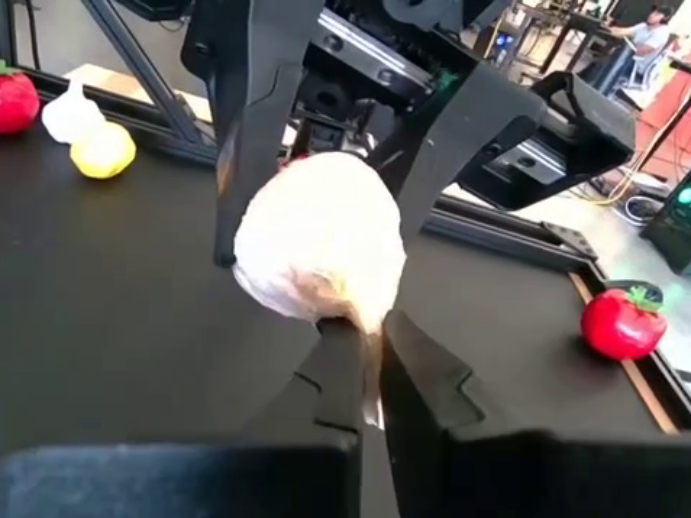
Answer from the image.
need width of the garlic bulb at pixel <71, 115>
About 53 millimetres.
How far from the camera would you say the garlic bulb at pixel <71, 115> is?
Maybe 463 millimetres.
